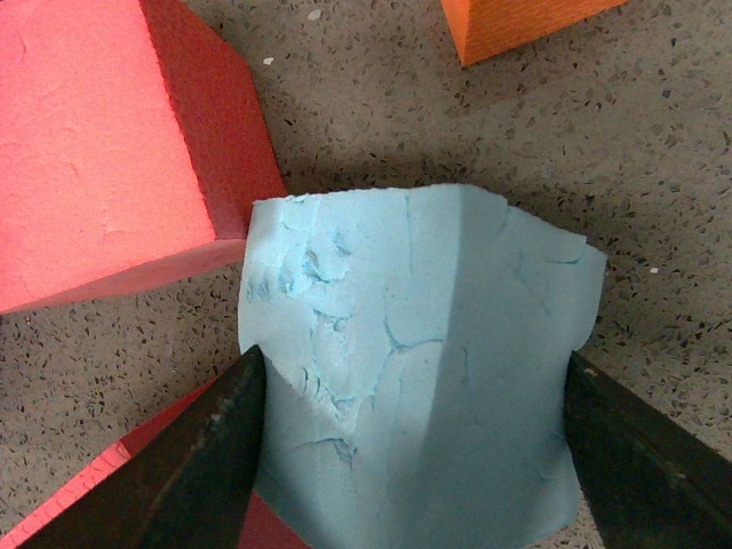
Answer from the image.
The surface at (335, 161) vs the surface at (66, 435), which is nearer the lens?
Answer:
surface at (335, 161)
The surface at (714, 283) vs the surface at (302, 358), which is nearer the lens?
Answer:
surface at (302, 358)
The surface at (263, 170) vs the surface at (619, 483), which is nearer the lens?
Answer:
surface at (619, 483)
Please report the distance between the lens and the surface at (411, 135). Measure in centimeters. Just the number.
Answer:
13.8
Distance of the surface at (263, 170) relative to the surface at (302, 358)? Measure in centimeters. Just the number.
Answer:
6.3
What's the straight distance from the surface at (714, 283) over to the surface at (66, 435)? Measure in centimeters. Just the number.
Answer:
21.7
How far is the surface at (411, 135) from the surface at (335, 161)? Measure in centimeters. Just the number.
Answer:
2.4
